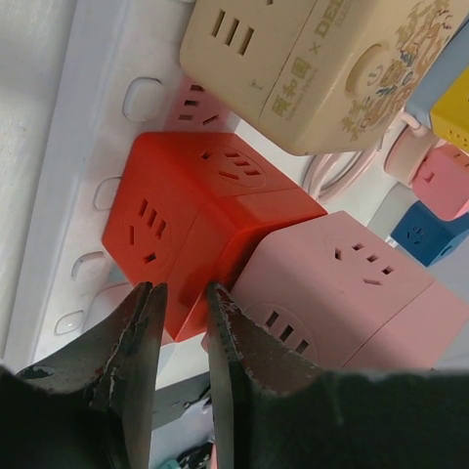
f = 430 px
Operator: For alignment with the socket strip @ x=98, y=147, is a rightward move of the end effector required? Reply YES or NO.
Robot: NO
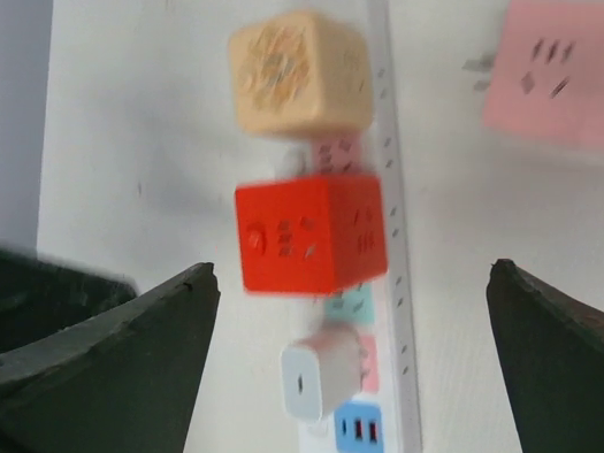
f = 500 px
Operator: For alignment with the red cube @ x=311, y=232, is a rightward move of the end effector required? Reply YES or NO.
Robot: NO
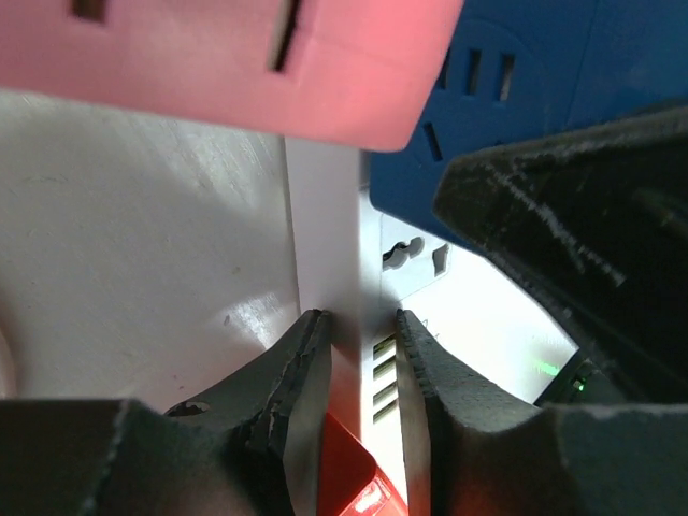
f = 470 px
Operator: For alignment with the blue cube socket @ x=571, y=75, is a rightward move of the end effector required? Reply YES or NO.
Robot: YES
